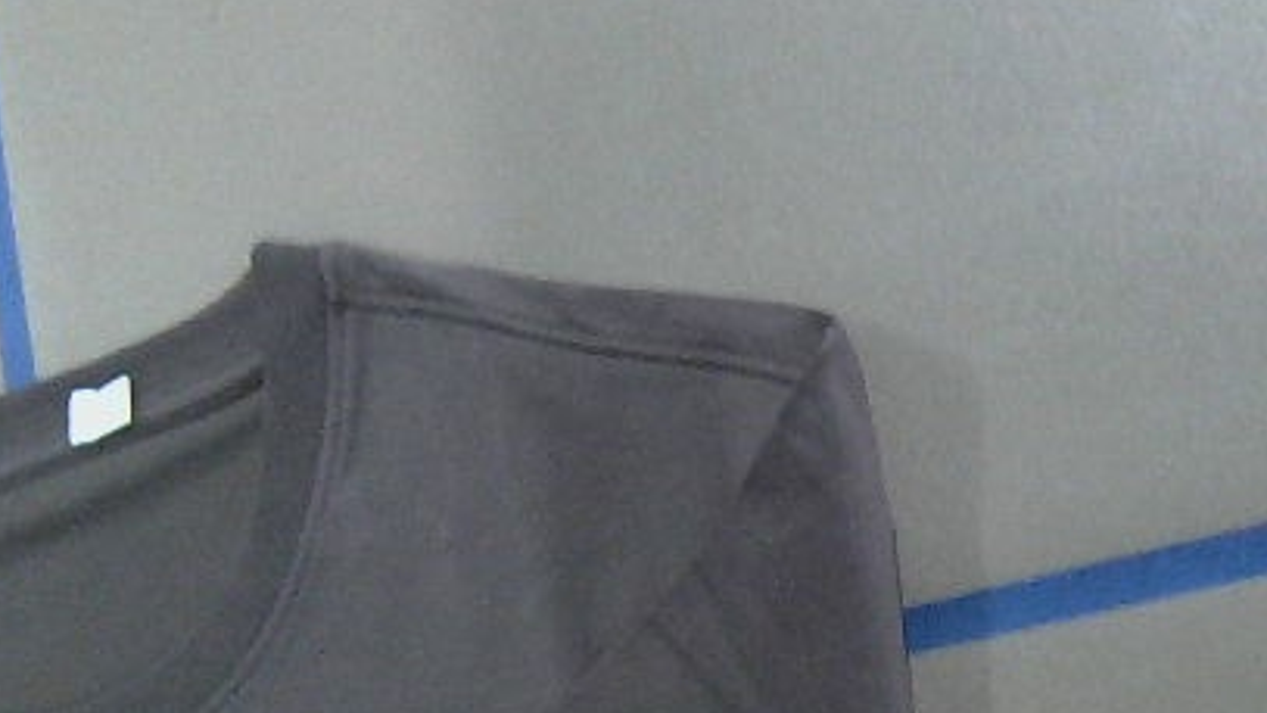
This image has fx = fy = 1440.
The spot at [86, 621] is 0 mm above the table.
